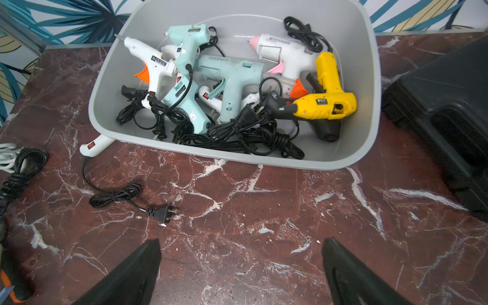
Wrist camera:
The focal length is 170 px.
Q1. Give the horizontal offset in the image from the fingertips to the plug @ column 161, row 213.
A1. left: 13.8 cm

Q2. how far till the fingertips are even with the light grey storage box @ column 338, row 18
A2. approx. 34.1 cm

Q3. lateral offset of the black case @ column 434, row 102 from the gripper fingers?
A3. right: 29.1 cm

